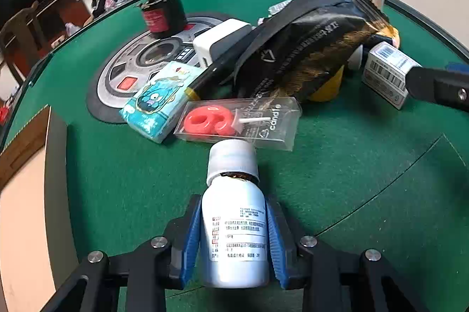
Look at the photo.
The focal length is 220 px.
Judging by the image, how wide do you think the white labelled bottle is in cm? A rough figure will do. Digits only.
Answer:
3
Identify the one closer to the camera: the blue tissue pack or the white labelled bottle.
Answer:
white labelled bottle
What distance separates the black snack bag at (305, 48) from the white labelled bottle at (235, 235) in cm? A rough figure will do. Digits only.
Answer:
10
